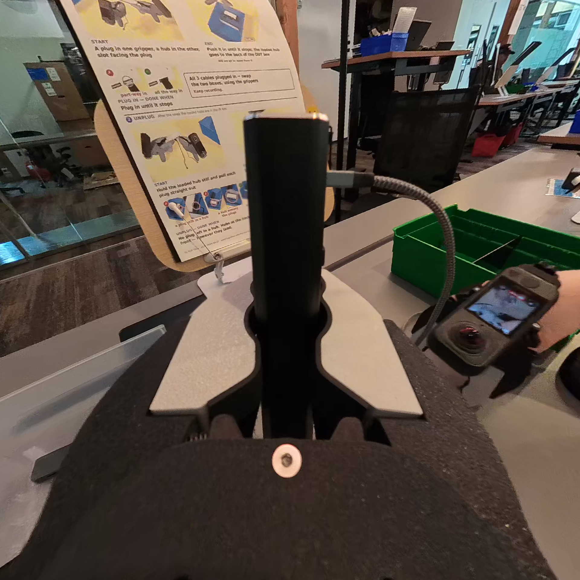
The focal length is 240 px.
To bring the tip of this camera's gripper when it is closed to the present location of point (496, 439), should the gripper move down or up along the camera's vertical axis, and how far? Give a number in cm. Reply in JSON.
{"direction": "down", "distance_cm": 18.2}

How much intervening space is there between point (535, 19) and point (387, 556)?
7.723 metres

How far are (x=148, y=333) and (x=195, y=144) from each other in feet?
0.867

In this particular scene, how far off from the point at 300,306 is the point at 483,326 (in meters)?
0.193

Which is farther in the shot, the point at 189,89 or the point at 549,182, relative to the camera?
the point at 549,182

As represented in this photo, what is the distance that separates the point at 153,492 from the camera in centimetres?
4.5

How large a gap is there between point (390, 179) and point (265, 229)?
59mm

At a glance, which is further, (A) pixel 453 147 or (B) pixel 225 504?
(A) pixel 453 147

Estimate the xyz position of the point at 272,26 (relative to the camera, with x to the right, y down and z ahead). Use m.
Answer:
(-0.026, -0.408, 0.376)

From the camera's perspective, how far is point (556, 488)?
9.67 inches

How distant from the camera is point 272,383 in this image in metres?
0.096

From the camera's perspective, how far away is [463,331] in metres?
0.197

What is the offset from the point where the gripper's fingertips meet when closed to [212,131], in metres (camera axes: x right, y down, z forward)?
(-0.109, -0.218, 0.204)

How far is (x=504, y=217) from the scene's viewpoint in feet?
1.609

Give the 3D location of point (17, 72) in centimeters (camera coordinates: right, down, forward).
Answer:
(-417.1, -334.2, 373.1)

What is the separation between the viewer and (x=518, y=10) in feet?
13.180

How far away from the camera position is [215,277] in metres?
0.563

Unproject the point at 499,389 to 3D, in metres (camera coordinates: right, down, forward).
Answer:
(0.219, 0.104, 0.254)

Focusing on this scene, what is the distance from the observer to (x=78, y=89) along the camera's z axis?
4.136 metres

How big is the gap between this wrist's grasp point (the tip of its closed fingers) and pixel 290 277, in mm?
67

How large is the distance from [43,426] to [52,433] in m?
0.020

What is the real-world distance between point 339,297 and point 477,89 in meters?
1.807

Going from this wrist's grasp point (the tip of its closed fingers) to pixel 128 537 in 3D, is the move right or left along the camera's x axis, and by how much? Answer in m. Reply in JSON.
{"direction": "left", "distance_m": 0.025}

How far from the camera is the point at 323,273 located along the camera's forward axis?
12.3 centimetres

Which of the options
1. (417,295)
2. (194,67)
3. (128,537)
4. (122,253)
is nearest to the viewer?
(128,537)

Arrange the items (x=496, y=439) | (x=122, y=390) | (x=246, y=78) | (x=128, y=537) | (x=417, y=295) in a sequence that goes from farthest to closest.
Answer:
(x=417, y=295)
(x=246, y=78)
(x=496, y=439)
(x=122, y=390)
(x=128, y=537)

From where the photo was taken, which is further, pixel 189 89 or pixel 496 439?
pixel 189 89
